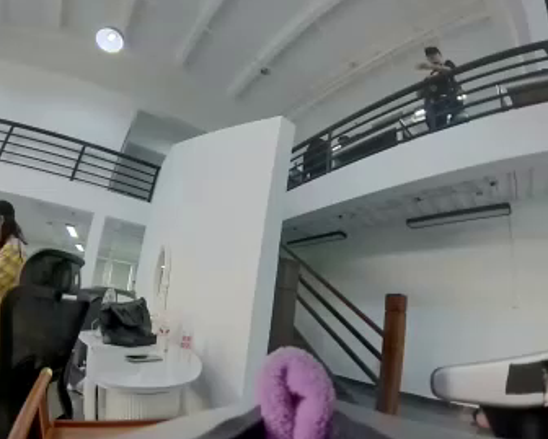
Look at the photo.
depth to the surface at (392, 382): 1.59 m
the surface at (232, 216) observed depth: 1.39 m
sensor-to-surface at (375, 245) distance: 3.73 m
